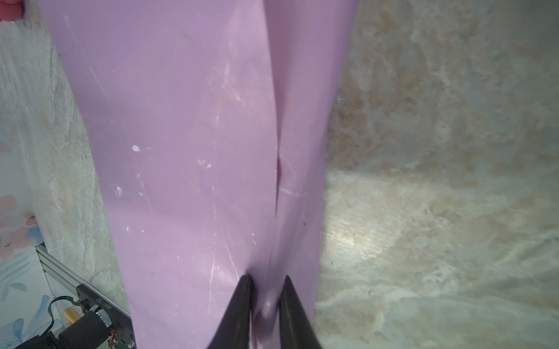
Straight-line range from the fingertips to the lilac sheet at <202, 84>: 3.4 inches.
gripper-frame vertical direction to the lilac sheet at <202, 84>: Up.
